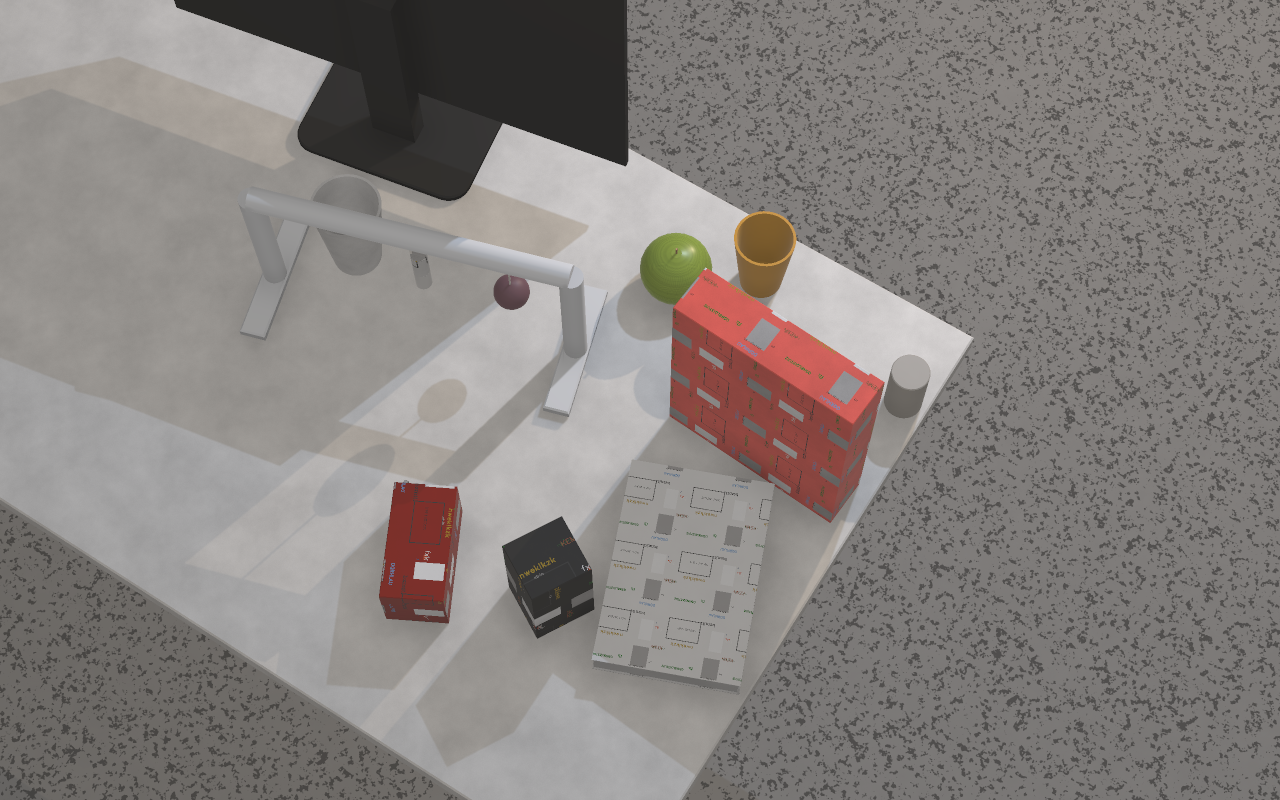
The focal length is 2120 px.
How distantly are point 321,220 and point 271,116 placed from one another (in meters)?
0.330

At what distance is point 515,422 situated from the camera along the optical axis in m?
2.363

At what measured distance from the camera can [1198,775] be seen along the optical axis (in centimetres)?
292.0

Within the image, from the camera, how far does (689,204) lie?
2476mm

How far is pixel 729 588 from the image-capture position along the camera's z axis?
2250 millimetres

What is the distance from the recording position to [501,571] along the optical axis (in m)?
2.292

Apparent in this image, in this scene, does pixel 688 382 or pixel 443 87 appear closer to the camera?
pixel 688 382

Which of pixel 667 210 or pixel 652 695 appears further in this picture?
pixel 667 210

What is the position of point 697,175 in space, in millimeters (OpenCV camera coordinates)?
(90, -350, 3307)

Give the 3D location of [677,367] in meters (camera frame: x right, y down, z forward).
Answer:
(0.040, -0.034, 2.236)

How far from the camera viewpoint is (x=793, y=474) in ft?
7.443

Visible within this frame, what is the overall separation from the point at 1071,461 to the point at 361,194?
1.268 m

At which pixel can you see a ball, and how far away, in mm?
[511,292], 2284 mm

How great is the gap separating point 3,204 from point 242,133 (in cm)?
28.8

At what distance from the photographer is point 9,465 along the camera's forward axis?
7.685ft

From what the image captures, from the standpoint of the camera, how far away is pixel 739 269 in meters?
2.388

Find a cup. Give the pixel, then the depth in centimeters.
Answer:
[358,200], 232.9 centimeters

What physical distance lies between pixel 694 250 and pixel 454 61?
0.339 metres

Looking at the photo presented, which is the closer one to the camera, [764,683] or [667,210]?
[667,210]
